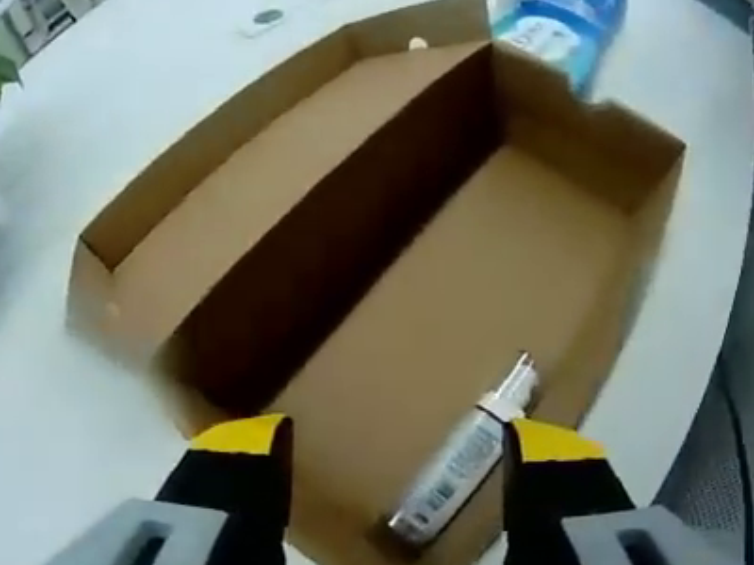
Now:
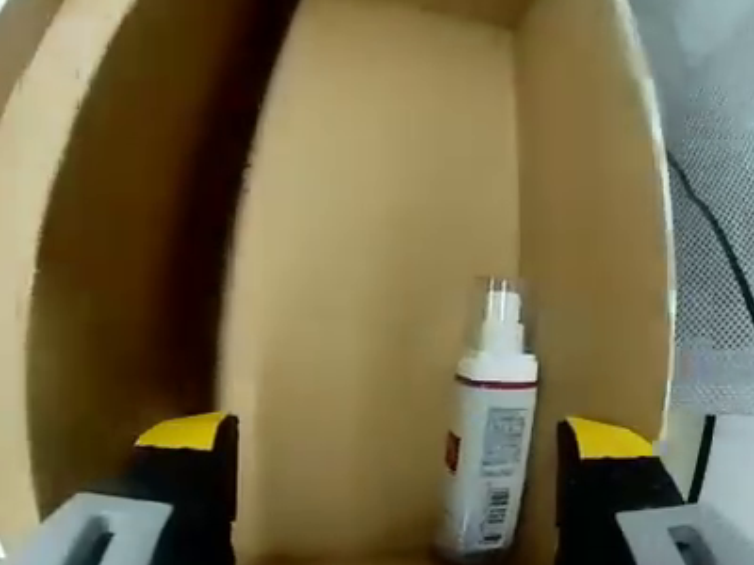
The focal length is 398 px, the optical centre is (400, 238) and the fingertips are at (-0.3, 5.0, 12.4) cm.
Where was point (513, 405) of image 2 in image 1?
[493, 433]
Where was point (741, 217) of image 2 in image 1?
out of view
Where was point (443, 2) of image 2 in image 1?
[589, 182]
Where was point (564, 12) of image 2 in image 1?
[652, 212]
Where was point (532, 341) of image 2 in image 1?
[533, 409]
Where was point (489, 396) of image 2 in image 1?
[482, 418]
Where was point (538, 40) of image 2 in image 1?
[635, 229]
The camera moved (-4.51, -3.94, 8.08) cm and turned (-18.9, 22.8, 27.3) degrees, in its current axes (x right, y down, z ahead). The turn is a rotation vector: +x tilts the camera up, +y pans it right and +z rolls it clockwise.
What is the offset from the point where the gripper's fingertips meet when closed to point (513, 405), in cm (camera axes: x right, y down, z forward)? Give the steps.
Match in image 1: (493, 433)
Lens distortion: large, but it mostly cancels out here
With the camera's turn undone = (493, 433) rotated by (18.9, -22.8, -27.3) degrees = (376, 267)
Parallax in y = 267 - 405 = -138 px
Pixels from centre = 267 - 238 = 29 px
Depth = (focal length · move down - pixels from centre · move ahead) / parallax = (398 · (-3.94) - 29 · 8.08) / (-138) = (-1568.12 - 234.32) / (-138) = -1802.44 / (-138) = 13.1 cm
Right of the camera ≈ 4.1 cm
Down from the camera ≈ 6.0 cm
From the fingertips = (right, down, depth) - fingertips = (4.1, 6.0, 13.1) - (-0.3, 5.0, 12.4) = (4.4, 1.0, 0.7) cm
Between the fingers? maybe
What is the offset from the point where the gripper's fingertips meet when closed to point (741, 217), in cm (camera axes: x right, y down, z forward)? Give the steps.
Match in image 1: out of view, so can't triangulate
Depth ≈ 19.3 cm
Right of the camera ≈ 22.9 cm
Down from the camera ≈ -1.4 cm
From the fingertips = (right, down, depth) - fingertips = (22.9, -1.4, 19.3) - (-0.3, 5.0, 12.4) = (23.2, -6.4, 6.9) cm
Between the fingers? no
